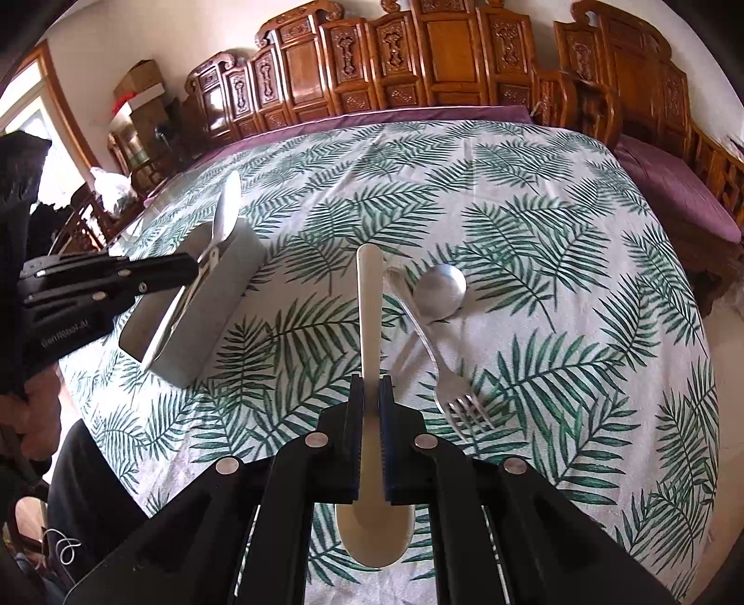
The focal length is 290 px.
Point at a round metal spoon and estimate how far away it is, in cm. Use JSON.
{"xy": [440, 291], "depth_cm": 23.2}
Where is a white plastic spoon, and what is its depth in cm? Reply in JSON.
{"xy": [370, 307], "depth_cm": 13.5}
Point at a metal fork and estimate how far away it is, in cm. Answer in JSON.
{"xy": [442, 368], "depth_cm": 20.4}
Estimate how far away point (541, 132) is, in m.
0.420
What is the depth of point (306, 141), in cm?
60.1
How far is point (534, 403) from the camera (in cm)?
17.3
